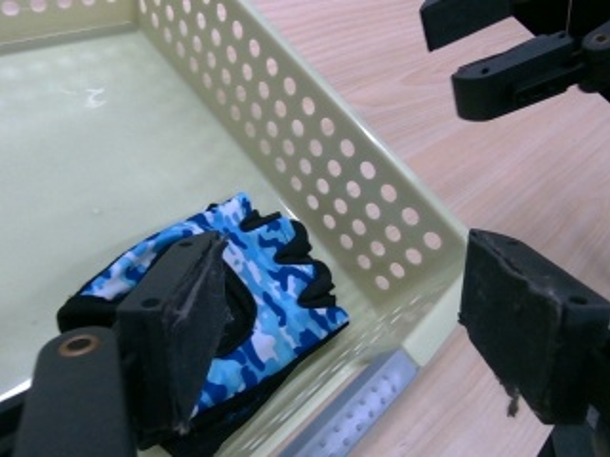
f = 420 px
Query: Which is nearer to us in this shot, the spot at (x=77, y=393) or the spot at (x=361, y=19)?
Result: spot at (x=77, y=393)
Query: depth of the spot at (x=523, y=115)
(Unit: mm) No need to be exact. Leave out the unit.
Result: 410
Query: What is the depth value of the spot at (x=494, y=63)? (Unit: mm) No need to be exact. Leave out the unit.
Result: 151
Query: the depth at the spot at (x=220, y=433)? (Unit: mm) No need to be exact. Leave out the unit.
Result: 172
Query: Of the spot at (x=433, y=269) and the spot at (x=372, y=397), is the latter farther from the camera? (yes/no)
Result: no
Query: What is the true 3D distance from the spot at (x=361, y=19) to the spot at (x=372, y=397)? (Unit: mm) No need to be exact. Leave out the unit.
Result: 377
